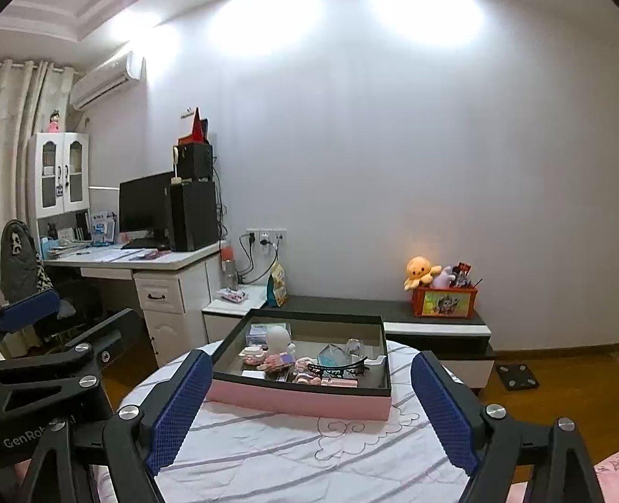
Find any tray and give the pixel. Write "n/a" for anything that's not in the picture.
(297, 399)
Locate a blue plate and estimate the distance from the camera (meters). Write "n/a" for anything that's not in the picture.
n/a
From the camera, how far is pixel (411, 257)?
1.48 meters
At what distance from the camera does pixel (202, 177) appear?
1.43 meters
